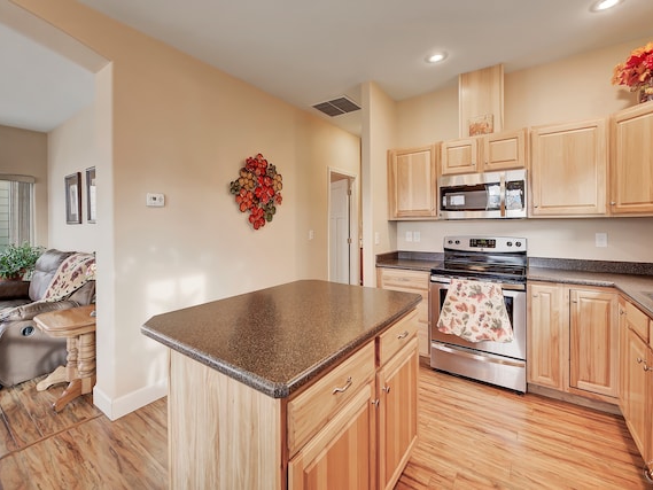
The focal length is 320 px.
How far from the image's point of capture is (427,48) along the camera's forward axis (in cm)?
261

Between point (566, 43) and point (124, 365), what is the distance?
410 centimetres

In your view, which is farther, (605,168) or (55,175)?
(55,175)

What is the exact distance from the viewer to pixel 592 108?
272 cm

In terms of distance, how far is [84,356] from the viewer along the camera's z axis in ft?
7.61

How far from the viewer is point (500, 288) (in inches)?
99.1

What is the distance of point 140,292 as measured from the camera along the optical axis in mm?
2235

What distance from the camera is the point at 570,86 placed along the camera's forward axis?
9.17 feet

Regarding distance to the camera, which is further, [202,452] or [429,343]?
[429,343]

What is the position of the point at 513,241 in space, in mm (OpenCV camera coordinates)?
(1602, -30, 2817)

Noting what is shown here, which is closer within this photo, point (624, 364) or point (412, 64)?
point (624, 364)

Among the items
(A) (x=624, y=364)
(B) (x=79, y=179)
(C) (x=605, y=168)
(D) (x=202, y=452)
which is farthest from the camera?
(B) (x=79, y=179)

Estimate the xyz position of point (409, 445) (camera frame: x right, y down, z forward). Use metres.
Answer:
(0.42, 1.02, 1.64)

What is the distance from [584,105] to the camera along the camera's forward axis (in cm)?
275

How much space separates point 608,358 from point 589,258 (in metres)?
0.88

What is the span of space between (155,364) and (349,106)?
3.27 meters

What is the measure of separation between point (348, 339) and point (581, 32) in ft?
9.63

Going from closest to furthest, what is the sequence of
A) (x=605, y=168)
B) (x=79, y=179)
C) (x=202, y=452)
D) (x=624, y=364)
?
1. (x=202, y=452)
2. (x=624, y=364)
3. (x=605, y=168)
4. (x=79, y=179)

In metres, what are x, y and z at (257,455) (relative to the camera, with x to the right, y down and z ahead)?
(-0.19, 0.58, 0.87)

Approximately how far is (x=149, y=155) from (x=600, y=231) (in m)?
3.59

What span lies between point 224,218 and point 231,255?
0.35 m

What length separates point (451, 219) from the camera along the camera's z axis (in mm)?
3183

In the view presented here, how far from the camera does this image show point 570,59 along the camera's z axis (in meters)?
2.78
